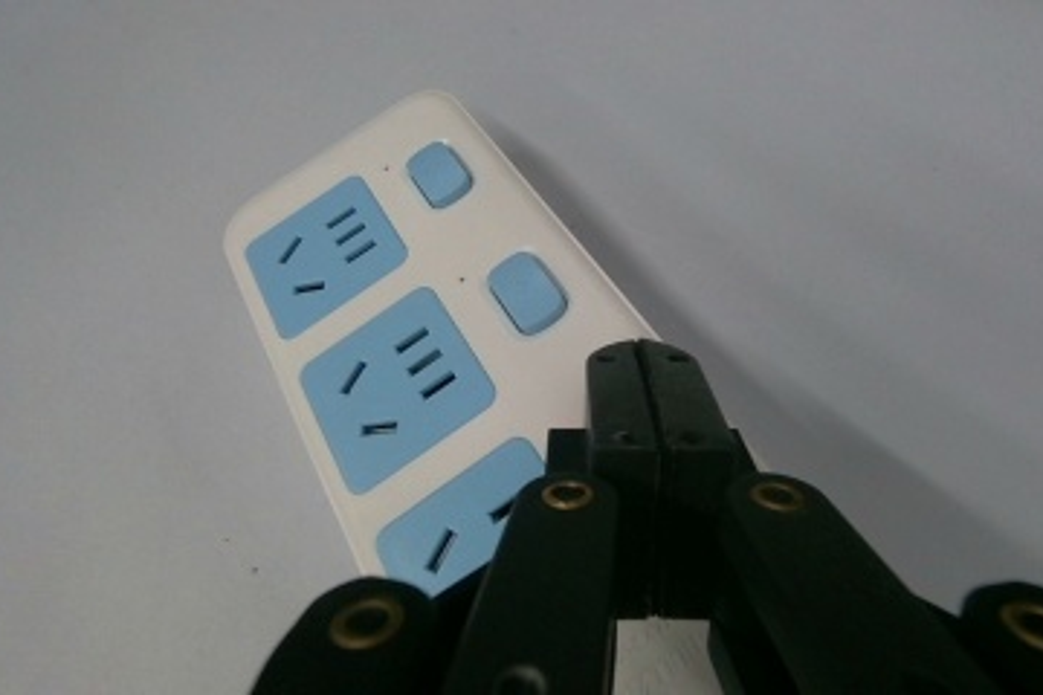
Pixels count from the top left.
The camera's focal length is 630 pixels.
Question: Grasp planning: width of the small blue button @ 525,288? Use centimetres. Return JSON.
Answer: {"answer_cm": 1.2}

